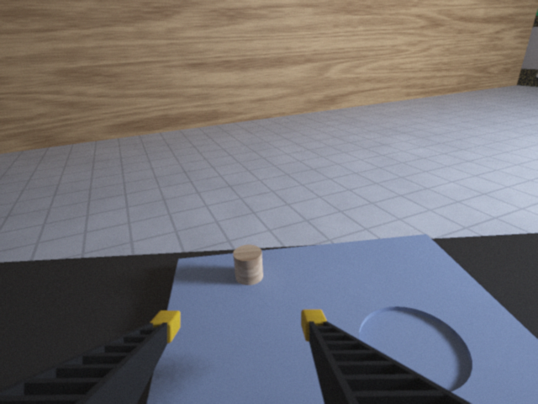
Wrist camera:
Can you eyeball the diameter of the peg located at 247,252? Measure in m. 0.018
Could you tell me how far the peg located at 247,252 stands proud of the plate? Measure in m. 0.019
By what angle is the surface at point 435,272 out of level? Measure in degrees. 0
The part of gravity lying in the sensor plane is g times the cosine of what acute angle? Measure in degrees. 26
